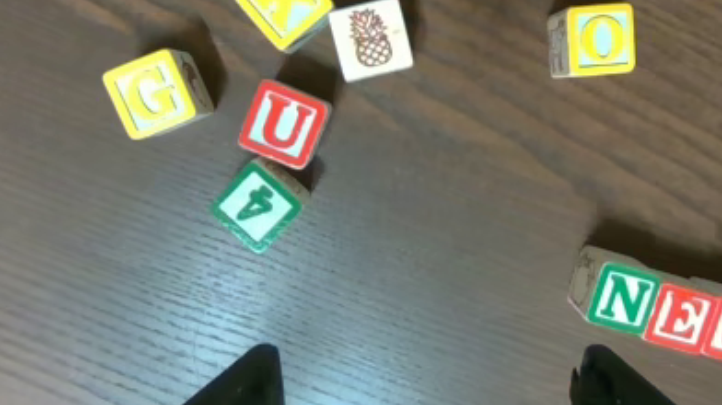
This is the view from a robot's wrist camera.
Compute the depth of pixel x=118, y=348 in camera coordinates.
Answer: 30.8 cm
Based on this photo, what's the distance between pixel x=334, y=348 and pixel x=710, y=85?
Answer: 22.8 cm
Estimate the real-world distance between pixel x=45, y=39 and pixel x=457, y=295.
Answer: 22.7 cm
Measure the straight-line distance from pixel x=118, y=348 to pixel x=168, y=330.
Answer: 2.6 cm
